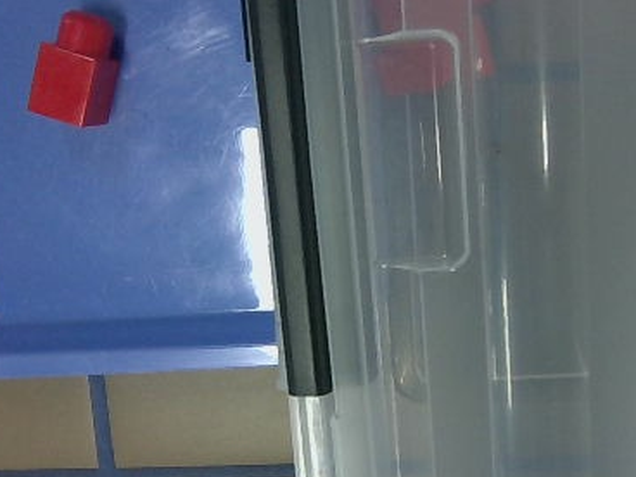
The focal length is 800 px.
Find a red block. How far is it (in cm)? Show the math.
Position in the image: (75, 69)
Opposite edges: (65, 121), (89, 15)
Size in pixels = √((89 - 65)² + (121 - 15)²) = 109 px
Real size ≈ 5.6 cm
Depth = focal length × real size / size in pixels = 800 × 5.6 / 109 = 41.1 cm
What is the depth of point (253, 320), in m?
0.45
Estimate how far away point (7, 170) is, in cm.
44.5
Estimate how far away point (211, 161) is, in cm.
44.1
